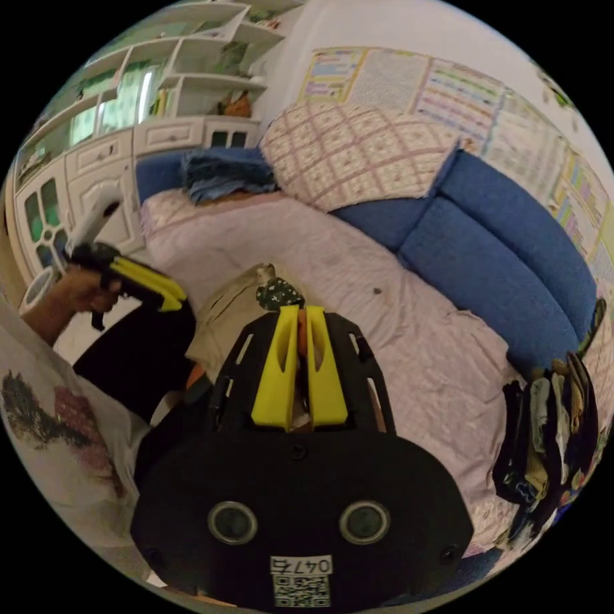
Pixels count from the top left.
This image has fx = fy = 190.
From the lens, the spot at pixel (428, 441) is about 30.3 cm away.
Out of the spot at pixel (456, 299) and the spot at pixel (453, 392), closest to the camera is the spot at pixel (453, 392).
The spot at pixel (203, 216) has a depth from the camera of 70.3 cm.
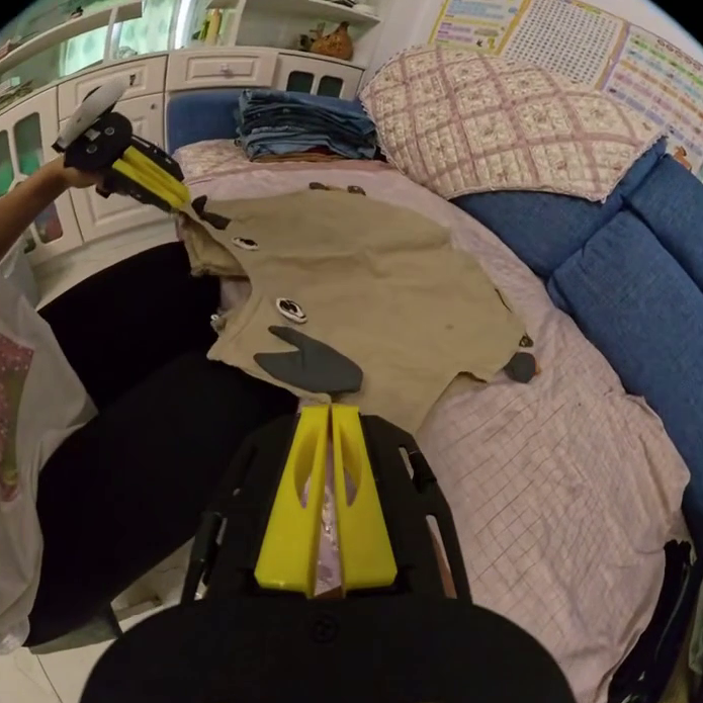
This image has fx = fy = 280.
From the lens, the spot at pixel (585, 525) is about 28.6 cm away.
Out of the spot at pixel (467, 354) and the spot at pixel (94, 430), closest to the camera is the spot at pixel (94, 430).
The spot at pixel (348, 268) has a depth from the camera of 45.8 cm.
